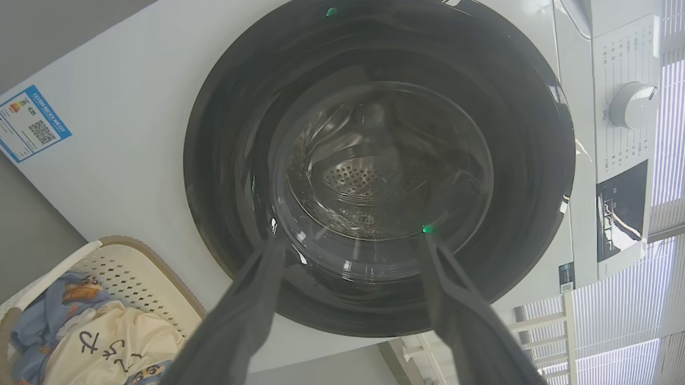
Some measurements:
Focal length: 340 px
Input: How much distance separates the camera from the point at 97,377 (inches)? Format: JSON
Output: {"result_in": 16.2}
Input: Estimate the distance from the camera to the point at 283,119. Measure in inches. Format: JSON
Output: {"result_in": 16.3}
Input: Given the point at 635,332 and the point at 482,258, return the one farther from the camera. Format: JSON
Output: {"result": "point at 635,332"}
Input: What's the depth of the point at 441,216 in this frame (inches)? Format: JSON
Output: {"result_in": 19.8}
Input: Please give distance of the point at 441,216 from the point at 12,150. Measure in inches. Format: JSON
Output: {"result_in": 23.4}
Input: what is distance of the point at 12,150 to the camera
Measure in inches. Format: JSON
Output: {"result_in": 17.7}
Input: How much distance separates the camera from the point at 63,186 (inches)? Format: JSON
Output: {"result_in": 18.6}
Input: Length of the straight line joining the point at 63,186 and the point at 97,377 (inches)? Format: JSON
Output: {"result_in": 10.1}
